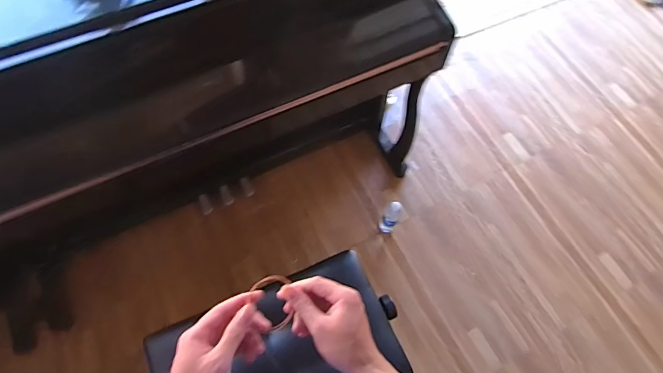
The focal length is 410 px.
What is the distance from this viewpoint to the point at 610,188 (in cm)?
172.2

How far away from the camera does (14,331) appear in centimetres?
146.4

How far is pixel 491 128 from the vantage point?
1826 mm

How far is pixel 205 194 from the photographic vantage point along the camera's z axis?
1.634 m

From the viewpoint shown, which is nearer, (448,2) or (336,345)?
(336,345)

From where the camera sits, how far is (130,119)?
4.055 feet

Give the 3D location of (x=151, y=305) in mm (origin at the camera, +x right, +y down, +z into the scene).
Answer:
(-674, 446, 1550)

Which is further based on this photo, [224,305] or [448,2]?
[448,2]

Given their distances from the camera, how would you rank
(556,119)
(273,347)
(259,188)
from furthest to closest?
(556,119) > (259,188) > (273,347)

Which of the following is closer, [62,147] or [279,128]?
[62,147]

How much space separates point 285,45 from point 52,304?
125.5 centimetres

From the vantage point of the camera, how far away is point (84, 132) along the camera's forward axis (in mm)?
1170

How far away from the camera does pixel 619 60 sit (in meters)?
2.023

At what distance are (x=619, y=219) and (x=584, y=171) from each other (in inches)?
9.29

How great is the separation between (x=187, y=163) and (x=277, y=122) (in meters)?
0.371

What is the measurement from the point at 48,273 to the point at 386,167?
4.372 feet

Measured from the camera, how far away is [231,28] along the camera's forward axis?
126.8cm

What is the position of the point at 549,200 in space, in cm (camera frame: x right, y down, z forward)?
(90.1, 5.9, 171.0)

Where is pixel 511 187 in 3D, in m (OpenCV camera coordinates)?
(0.741, 0.004, 1.709)

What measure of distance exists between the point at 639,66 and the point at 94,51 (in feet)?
7.541

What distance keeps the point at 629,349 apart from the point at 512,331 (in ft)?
1.348

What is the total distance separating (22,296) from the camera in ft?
4.871

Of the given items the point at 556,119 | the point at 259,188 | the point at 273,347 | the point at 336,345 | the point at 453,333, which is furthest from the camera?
the point at 556,119
